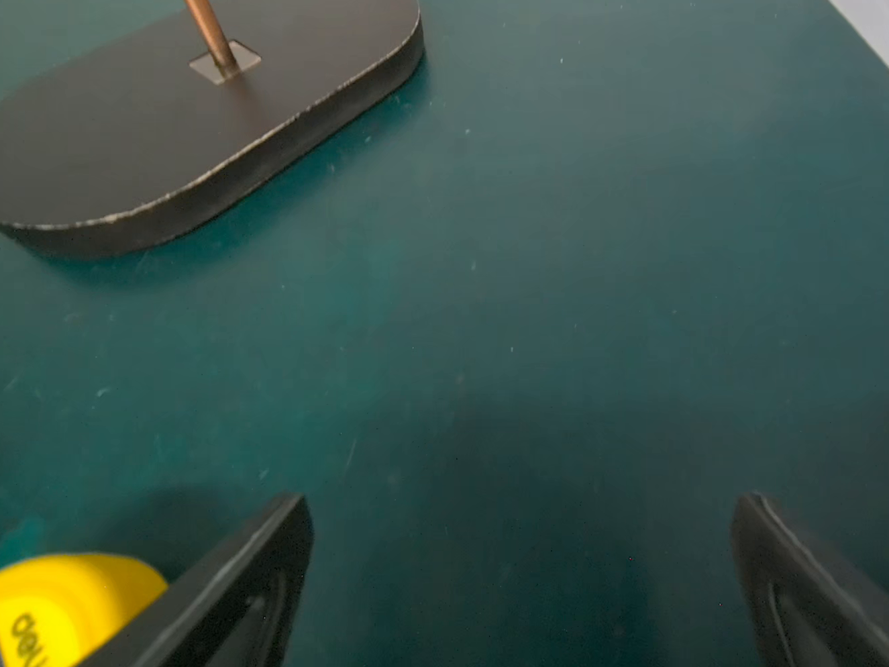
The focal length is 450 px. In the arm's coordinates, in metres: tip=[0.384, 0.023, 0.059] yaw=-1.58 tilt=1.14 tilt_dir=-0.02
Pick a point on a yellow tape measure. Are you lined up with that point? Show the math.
Yellow tape measure: at (27, 621)
Going straight down, the gripper lands at: (503, 565)
Error right in the image ≈ -0.106 m
Error up in the image ≈ -0.015 m
Image right, in the arm's axes = (cos(yaw), sin(yaw)) = (cos(-1.58), sin(-1.58)) = (-0.009, -1.000)
Image up, in the arm's axes = (-sin(yaw), cos(yaw)) = (1.000, -0.009)
Move = error right × image right + error up × image up = -0.106 × (-0.009, -1.000) + (-0.015) × (1.000, -0.009) = (-0.014, 0.106) m
Target = tip + move = (0.384, 0.023) + (-0.014, 0.106) = (0.370, 0.129) m
Length of the move = √((-0.014)² + 0.106²) = 0.107 m
Lined up (within 0.02 m)? 0.107 ≥ 0.02, so no
